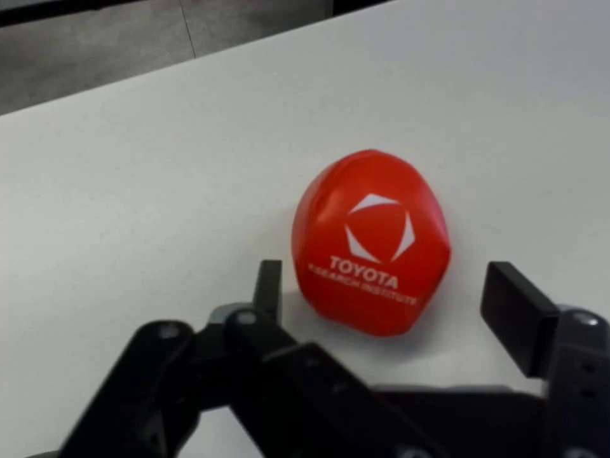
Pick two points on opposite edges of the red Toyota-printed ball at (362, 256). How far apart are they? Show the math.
Real size ≈ 5.1 cm
Edge pixels: (333, 319), (407, 163)
Size in the image = √((407 - 333)² + (319 - 163)²) = 173 px
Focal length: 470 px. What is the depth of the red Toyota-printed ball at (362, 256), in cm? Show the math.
Distance from the camera = focal length × real size / size in the image = 470 × 5.1 / 173 = 13.9 cm
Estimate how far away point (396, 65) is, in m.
0.18
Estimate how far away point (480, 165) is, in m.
0.18
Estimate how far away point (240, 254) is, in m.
0.18
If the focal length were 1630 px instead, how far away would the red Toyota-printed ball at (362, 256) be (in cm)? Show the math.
Distance from the camera = focal length × real size / size in the image = 1630 × 5.1 / 173 = 48.1 cm
